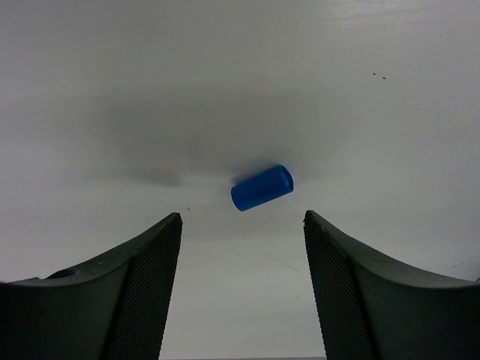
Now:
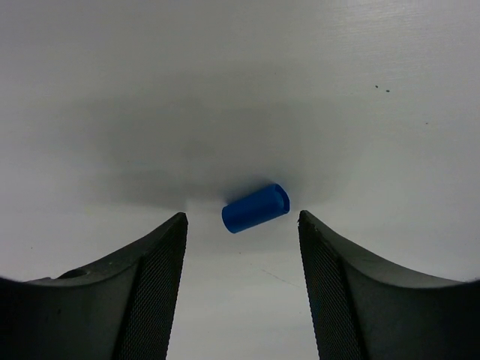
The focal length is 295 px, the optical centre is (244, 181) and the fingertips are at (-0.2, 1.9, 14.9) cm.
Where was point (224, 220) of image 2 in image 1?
[233, 199]
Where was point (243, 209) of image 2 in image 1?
[251, 189]
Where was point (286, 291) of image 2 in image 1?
[289, 276]
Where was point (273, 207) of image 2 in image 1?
[279, 186]
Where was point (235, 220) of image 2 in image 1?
[243, 199]
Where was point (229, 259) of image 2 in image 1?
[233, 240]
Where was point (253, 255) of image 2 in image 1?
[256, 236]
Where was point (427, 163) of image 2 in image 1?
[420, 147]
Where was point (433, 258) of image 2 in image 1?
[424, 243]
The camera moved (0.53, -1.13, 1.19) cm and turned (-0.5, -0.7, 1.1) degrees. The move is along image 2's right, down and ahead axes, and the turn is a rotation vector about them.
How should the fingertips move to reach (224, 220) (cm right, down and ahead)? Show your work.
Match in image 1: (233, 199)
Lens distortion: small
Without the rotation = (233, 199) rotated by (0.5, 0.7, -1.1) degrees = (237, 197)
Parallax in y = 197 - 220 = -23 px
Pixels from centre = 197 - 181 = 16 px
Depth = (focal length * move down - pixels from centre * move ahead) / parallax = (295 * (-1.13) - 16 * 1.19) / (-23) = (-333.35 - 19.04) / (-23) = -352.39 / (-23) = 15.3 cm
Right of the camera = (x - centre x) * depth / focal length = (224 - 244) * 15.3 / 295 = -1.0 cm
Down from the camera = (y - centre y) * depth / focal length = (220 - 181) * 15.3 / 295 = 2.0 cm
From the fingertips = (right, down, depth) - fingertips = (-1.0, 2.0, 15.3) - (-0.2, 1.9, 14.9) = (-0.8, 0.1, 0.4) cm
If I closed now, would that point be between the fingertips? yes
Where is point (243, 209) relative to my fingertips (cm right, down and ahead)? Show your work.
Match in image 1: (251, 189)
Lens distortion: small
Without the rotation = (251, 189) rotated by (0.5, 0.7, -1.1) degrees = (255, 186)
Parallax in y = 186 - 209 = -23 px
Pixels from centre = 186 - 181 = 5 px
Depth = (focal length * move down - pixels from centre * move ahead) / parallax = (295 * (-1.13) - 5 * 1.19) / (-23) = (-333.35 - 5.95) / (-23) = -339.3 / (-23) = 14.8 cm
Right of the camera = (x - centre x) * depth / focal length = (243 - 244) * 14.8 / 295 = -0.1 cm
Down from the camera = (y - centre y) * depth / focal length = (209 - 181) * 14.8 / 295 = 1.4 cm
From the fingertips = (right, down, depth) - fingertips = (-0.1, 1.4, 14.8) - (-0.2, 1.9, 14.9) = (0.1, -0.5, -0.1) cm
If I closed now, would that point be between the fingertips? yes
